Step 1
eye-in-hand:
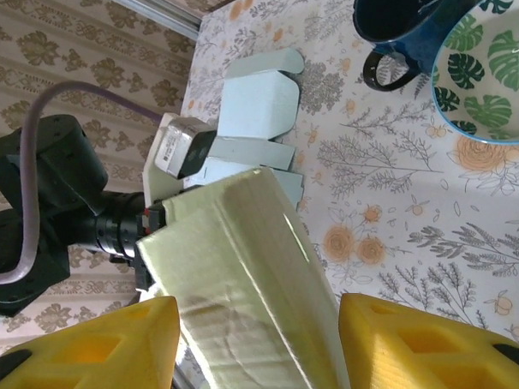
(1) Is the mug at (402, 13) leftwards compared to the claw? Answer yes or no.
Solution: No
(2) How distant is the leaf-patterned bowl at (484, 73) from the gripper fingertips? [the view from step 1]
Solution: 29.5 cm
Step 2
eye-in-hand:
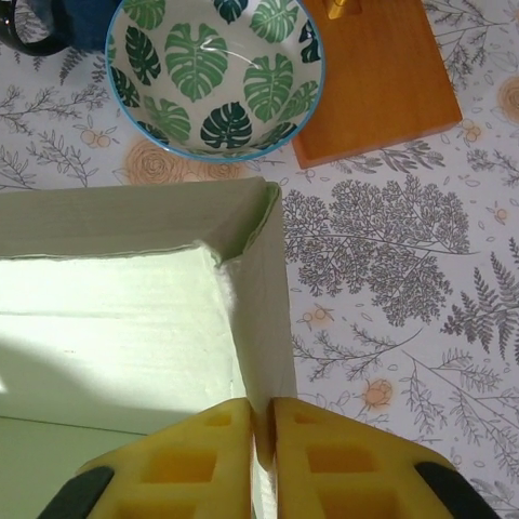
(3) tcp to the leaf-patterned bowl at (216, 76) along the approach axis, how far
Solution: 23.8 cm
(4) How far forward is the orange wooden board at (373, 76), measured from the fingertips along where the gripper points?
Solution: 24.6 cm
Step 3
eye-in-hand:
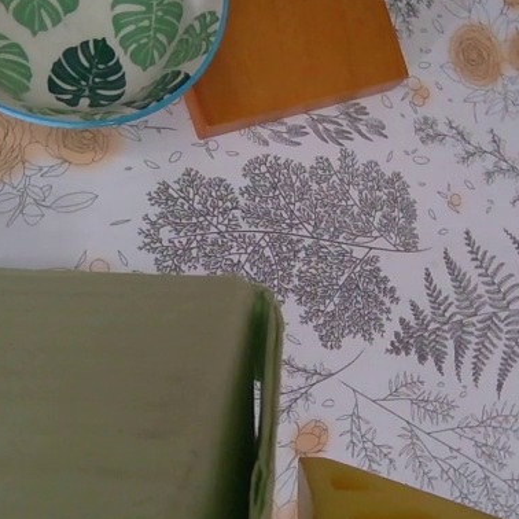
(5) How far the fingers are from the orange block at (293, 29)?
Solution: 24.0 cm
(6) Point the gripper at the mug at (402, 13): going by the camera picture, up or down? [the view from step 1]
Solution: Up
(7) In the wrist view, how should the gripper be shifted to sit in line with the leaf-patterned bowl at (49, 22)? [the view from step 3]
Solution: 9.4 cm left, then 7.6 cm up
